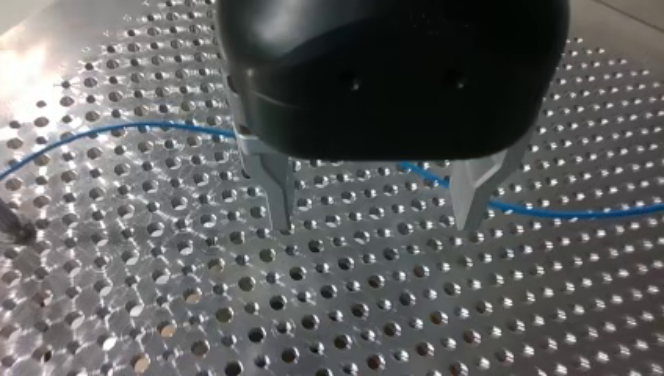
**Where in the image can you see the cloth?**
No cloth in view

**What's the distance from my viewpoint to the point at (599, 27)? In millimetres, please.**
420

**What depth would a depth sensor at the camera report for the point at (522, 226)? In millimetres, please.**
303

